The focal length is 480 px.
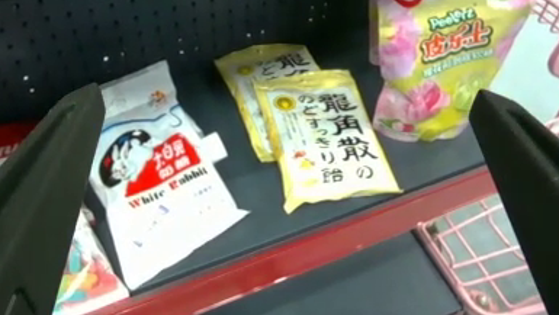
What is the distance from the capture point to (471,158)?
582 millimetres

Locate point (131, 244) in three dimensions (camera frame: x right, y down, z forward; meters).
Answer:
(-0.145, 0.085, 0.465)

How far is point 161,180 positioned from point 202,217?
0.185 feet

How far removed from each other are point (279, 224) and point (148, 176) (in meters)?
0.14

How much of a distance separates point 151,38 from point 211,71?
0.10 meters

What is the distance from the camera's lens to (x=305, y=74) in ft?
2.02

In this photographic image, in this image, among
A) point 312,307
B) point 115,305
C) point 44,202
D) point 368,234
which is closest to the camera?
point 44,202

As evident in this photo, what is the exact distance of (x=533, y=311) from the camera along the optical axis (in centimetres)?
86.0

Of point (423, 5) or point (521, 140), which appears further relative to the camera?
point (423, 5)

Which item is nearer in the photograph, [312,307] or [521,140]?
[521,140]

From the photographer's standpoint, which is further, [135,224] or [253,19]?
[253,19]

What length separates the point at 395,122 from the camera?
1.887ft

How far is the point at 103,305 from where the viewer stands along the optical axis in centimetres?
44.4

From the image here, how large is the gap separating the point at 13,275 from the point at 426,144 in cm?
55.7

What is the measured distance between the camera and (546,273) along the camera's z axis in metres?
0.10

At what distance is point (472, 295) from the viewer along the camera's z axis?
2.894ft

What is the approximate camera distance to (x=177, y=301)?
0.47 metres

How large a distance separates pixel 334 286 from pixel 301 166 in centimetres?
42.2

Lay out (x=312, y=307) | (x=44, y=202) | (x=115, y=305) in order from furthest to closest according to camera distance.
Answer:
(x=312, y=307) > (x=115, y=305) > (x=44, y=202)

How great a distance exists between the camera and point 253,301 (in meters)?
0.85

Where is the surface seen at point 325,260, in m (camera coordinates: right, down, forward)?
(0.050, 0.114, 0.541)

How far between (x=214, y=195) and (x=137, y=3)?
243mm

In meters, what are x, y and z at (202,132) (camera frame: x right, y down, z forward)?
(-0.095, -0.030, 0.577)
